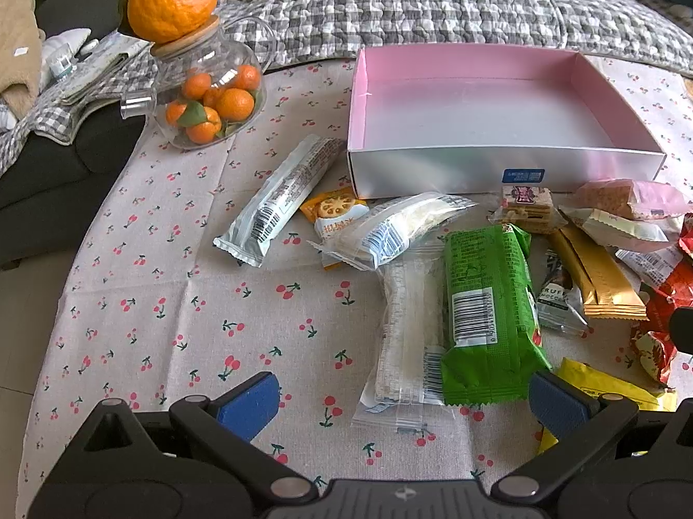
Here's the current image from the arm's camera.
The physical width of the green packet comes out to 0.045 m.
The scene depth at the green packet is 0.186 m.
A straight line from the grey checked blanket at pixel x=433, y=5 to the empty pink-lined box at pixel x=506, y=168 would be 0.299 m long.
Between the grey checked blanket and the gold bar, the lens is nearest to the gold bar.
